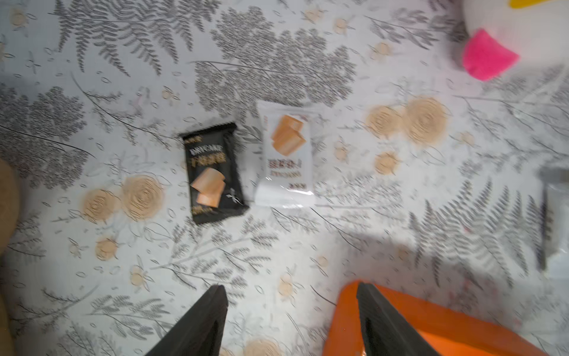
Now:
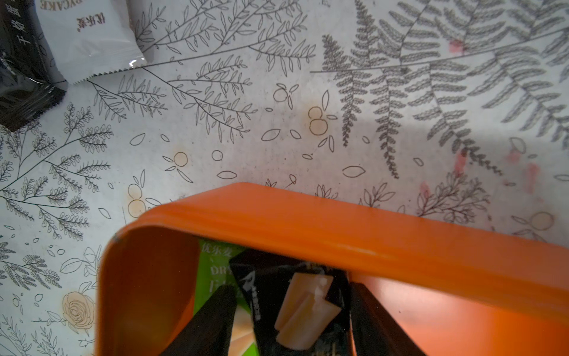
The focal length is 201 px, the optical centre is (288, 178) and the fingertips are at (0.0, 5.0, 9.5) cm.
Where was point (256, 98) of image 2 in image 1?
[373, 235]
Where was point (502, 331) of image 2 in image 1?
out of view
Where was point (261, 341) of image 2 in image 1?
out of view
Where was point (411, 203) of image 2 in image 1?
[445, 300]
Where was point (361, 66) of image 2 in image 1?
[426, 230]
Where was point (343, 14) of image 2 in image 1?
[419, 204]
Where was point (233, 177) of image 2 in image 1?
[352, 276]
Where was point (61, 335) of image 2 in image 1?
out of view
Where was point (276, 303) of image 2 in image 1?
out of view
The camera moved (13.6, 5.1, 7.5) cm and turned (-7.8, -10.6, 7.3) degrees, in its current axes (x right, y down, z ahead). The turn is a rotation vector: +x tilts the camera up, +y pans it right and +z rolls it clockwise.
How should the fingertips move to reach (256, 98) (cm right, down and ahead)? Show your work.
Match in image 1: (373, 235)
Lens distortion: small
Corrected for the turn = (373, 235) rotated by (7.8, 10.6, -7.3) degrees = (424, 196)
Parallax in x = 424 - 256 = 168 px
Pixels from centre = 424 - 288 = 136 px
Depth = (focal length * move right - pixels from centre * move ahead) / parallax = (201 * 13.6 - 136 * 7.5) / 168 = (2733.6 - 1020) / 168 = 1713.6 / 168 = 10.2 cm
Right of the camera ~ -1.6 cm
Down from the camera ~ -3.8 cm
From the fingertips = (right, down, depth) - fingertips = (-1.6, -3.8, 10.2) - (0.0, 5.0, 9.5) = (-1.6, -8.8, 0.7) cm
Would closing now pinch that exact spot? no
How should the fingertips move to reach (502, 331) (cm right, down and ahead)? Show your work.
Match in image 1: out of view, so can't triangulate
Estimated depth ~ 9.3 cm
Right of the camera ~ 10.0 cm
Down from the camera ~ 6.6 cm
From the fingertips = (right, down, depth) - fingertips = (10.0, 6.6, 9.3) - (0.0, 5.0, 9.5) = (10.0, 1.6, -0.2) cm
Would closing now pinch that exact spot? no
